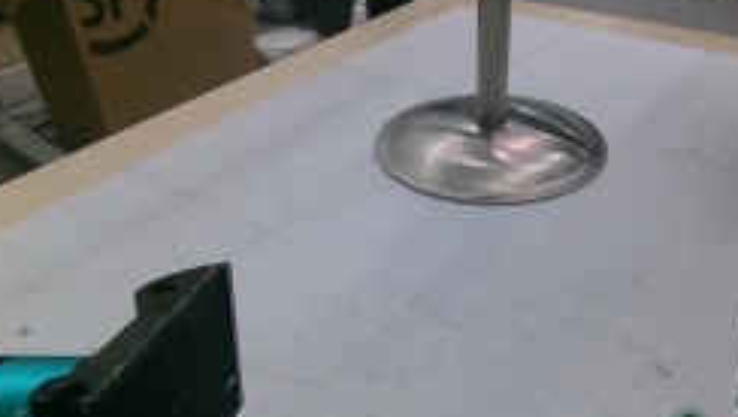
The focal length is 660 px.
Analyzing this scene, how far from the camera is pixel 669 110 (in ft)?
1.504

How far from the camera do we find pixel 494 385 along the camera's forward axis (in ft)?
0.851

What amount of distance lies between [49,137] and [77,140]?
0.556 feet

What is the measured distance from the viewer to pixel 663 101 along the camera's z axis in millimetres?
472

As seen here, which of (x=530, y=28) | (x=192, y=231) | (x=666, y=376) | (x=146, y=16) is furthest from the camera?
(x=146, y=16)

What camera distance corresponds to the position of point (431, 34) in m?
0.622

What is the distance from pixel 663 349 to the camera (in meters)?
0.268

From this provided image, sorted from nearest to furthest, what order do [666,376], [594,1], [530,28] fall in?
1. [666,376]
2. [530,28]
3. [594,1]

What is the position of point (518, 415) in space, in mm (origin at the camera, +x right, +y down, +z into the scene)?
(58, 81, 246)

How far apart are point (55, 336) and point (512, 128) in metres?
0.291

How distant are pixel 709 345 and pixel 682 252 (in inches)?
2.67

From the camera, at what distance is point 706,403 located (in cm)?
24.2

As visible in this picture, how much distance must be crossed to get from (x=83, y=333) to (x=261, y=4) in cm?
239.6

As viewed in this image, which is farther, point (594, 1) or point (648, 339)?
point (594, 1)

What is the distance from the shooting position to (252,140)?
0.461m

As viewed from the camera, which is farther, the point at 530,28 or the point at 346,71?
the point at 530,28

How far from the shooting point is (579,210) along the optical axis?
0.360m

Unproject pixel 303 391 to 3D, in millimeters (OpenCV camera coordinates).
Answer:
(-26, 75, 266)

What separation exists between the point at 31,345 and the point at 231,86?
29.6 centimetres

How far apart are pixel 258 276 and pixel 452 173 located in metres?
0.135

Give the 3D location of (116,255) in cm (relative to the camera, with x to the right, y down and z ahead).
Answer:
(-13.2, 2.6, 35.8)

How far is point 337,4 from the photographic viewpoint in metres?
2.468

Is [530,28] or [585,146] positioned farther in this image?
[530,28]
